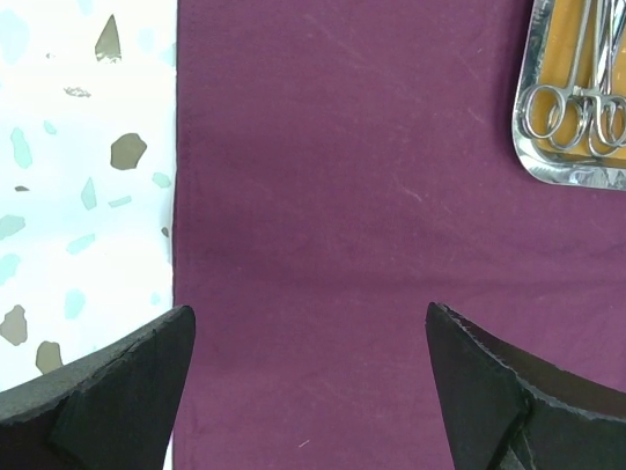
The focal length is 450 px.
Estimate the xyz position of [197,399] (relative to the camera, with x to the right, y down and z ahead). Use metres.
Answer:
(-0.064, 0.091, 0.251)

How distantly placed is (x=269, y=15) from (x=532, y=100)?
14.2cm

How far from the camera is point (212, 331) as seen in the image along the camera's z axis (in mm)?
243

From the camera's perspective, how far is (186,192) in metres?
0.223

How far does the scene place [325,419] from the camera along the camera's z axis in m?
0.271

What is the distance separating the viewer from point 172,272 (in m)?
0.234

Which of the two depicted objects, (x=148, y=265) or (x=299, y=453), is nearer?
(x=148, y=265)

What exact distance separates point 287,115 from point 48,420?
0.177 m

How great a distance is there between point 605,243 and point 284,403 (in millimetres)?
225

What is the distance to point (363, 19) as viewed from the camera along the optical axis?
0.718 ft

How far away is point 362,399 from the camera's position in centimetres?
27.3

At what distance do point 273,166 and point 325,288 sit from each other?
0.073 m

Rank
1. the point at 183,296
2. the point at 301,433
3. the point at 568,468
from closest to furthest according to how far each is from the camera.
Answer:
the point at 568,468, the point at 183,296, the point at 301,433

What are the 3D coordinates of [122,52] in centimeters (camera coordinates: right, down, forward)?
(-8.5, -8.1, 20.4)

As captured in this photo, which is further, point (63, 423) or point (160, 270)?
point (160, 270)

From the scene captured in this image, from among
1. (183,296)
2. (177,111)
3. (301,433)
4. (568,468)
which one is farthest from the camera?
(301,433)

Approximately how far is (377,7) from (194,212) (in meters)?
0.135

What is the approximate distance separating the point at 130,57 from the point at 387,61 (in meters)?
0.121

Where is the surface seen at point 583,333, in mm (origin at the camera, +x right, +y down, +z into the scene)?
(187, 68, 299)

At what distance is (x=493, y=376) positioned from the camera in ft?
0.287

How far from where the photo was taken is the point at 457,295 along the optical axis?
0.879ft

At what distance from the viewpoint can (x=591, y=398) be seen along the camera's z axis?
7.0 cm

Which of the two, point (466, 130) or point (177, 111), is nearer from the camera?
point (177, 111)
